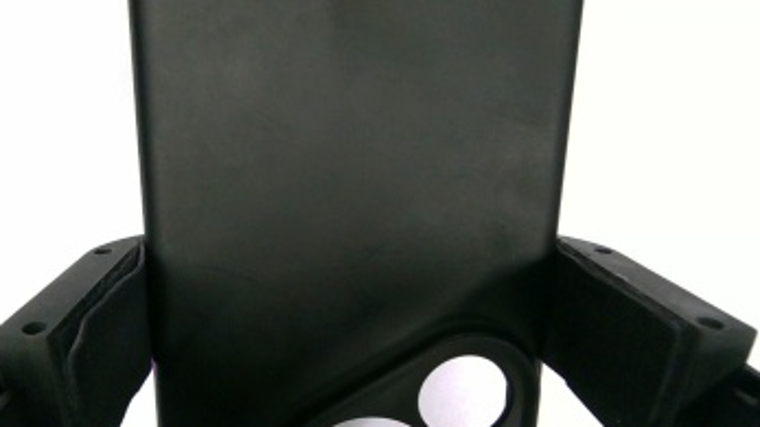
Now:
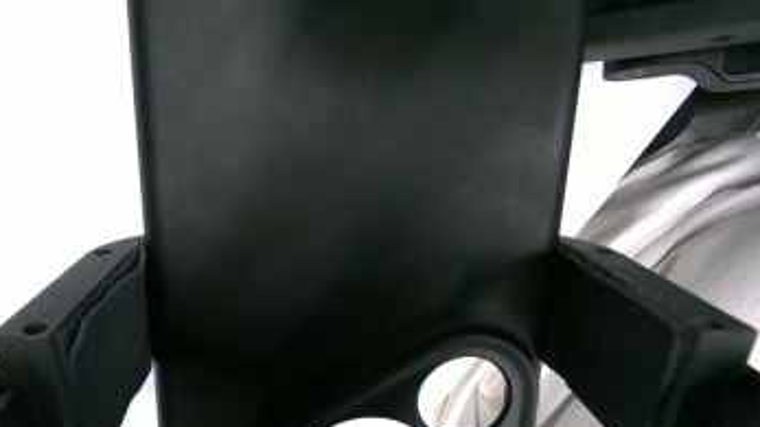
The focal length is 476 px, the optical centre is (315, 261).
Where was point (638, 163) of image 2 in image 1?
out of view
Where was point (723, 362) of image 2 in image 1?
on the gripper
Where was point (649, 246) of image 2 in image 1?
out of view
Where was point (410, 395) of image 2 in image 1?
on the gripper
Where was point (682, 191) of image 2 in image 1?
out of view
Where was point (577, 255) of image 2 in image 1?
on the gripper
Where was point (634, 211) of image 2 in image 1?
out of view
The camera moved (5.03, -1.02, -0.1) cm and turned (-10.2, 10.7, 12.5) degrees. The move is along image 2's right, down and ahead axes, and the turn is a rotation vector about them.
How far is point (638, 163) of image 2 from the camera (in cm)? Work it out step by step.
Same point in image 1: out of view, so can't triangulate
Depth by eye ≈ 31.1 cm
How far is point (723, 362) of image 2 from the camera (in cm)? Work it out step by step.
Same point in image 1: it moves with the camera, so can't triangulate
Depth by eye ≈ 6.0 cm
